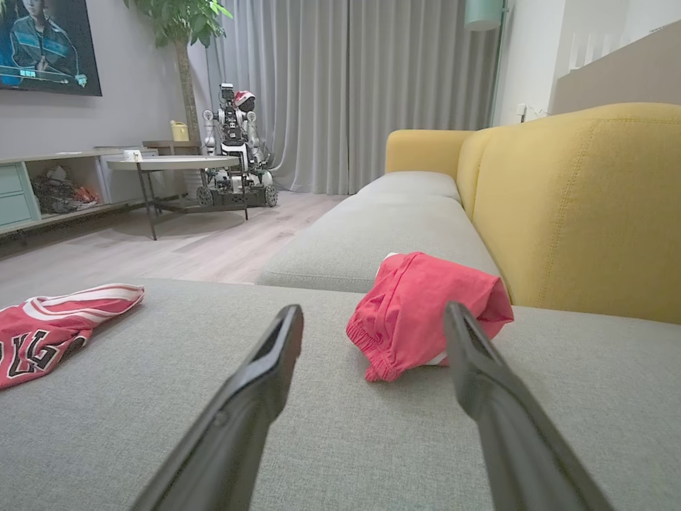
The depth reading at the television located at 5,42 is 6.3 feet.
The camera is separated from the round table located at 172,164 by 7.1 feet.
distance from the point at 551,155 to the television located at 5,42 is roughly 8.9 feet
